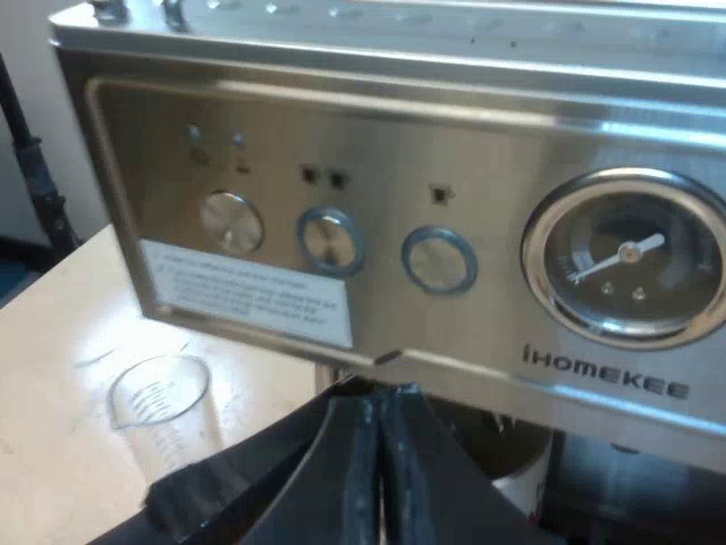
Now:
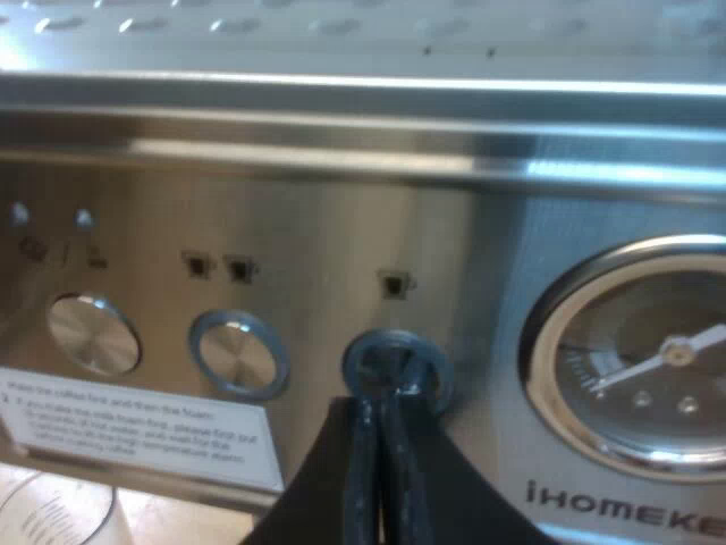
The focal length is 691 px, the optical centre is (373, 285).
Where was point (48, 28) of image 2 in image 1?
[217, 8]
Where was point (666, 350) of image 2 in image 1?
[621, 251]
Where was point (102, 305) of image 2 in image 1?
[241, 200]
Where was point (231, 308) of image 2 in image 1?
[329, 206]
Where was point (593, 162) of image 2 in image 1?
[574, 117]
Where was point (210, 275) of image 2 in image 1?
[316, 182]
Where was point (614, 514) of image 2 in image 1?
[584, 373]
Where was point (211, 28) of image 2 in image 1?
[330, 15]
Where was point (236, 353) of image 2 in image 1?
[328, 240]
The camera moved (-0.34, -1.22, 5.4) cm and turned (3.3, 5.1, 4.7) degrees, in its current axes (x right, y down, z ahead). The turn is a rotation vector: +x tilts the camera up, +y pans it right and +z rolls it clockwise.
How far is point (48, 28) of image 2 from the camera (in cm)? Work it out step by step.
Same point in image 1: (217, 8)
Lens distortion: small
Corrected for the turn = (217, 8) rotated by (-3.3, -5.1, -4.7) degrees = (134, 63)
Shift in x = 134 − 48 = 86 px
Pixels from centre = 134 − 373 = -239 px
Depth = (focal length × move right − pixels from centre × move ahead) ÷ shift = (691 × (-0.34) − (-239) × 5.4) ÷ 86 = (-234.94 − (-1290.6)) ÷ 86 = 1055.66 ÷ 86 = 12.3 cm
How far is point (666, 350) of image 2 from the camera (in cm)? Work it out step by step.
Same point in image 1: (621, 251)
Lens distortion: small
Corrected for the turn = (621, 251) rotated by (-3.3, -5.1, -4.7) degrees = (551, 274)
Shift in x = 551 − 666 = -115 px
Pixels from centre = 551 − 373 = 178 px
Depth = (focal length × move right − pixels from centre × move ahead) ÷ shift = (691 × (-0.34) − 178 × 5.4) ÷ (-115) = (-234.94 − 961.2) ÷ (-115) = -1196.14 ÷ (-115) = 10.4 cm
